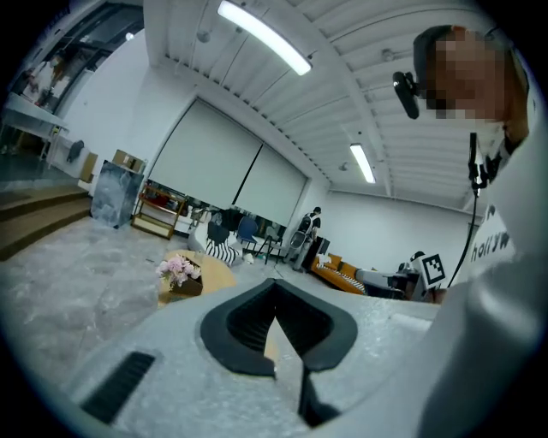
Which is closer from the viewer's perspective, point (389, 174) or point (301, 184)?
point (389, 174)

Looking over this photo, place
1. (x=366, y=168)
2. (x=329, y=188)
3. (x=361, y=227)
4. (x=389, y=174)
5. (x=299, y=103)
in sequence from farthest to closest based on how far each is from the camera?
(x=329, y=188)
(x=361, y=227)
(x=389, y=174)
(x=366, y=168)
(x=299, y=103)

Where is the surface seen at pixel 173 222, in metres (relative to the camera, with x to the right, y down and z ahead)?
(-1.815, 0.150, 1.973)

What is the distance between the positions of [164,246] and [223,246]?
0.936 m

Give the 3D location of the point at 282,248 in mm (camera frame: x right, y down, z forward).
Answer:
(195, 846, 3129)

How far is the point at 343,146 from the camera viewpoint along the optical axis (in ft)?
7.582

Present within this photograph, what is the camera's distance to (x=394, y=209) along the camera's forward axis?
271.1 centimetres

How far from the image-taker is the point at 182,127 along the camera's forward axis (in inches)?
73.13

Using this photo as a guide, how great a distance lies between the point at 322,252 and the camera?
3591 mm

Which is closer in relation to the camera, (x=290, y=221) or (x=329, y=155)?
(x=329, y=155)

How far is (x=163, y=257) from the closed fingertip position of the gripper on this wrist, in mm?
1913

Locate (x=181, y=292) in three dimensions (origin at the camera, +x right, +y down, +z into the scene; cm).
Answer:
(-45.8, 39.1, 50.1)

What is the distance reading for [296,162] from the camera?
329.8 centimetres

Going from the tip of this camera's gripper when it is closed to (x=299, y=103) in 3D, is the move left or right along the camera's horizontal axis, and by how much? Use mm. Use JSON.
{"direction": "right", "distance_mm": 413}

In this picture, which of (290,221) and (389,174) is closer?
(389,174)

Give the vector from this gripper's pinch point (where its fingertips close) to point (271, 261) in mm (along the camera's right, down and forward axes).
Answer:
(-69, 1130, 3023)

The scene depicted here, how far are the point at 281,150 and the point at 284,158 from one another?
35.5 centimetres

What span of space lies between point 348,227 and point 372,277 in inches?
153.59

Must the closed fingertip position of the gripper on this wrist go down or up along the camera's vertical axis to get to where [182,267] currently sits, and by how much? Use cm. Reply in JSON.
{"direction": "down", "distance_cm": 17.7}

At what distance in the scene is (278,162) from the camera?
10.618 feet

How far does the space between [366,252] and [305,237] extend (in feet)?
6.037

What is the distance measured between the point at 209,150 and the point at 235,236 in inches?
72.32

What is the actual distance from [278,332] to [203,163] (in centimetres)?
288.1

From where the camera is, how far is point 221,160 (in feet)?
8.033

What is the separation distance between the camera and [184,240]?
2.027 metres

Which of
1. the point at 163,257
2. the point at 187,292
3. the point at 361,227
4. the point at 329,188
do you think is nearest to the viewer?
the point at 187,292

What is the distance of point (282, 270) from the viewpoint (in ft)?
9.001
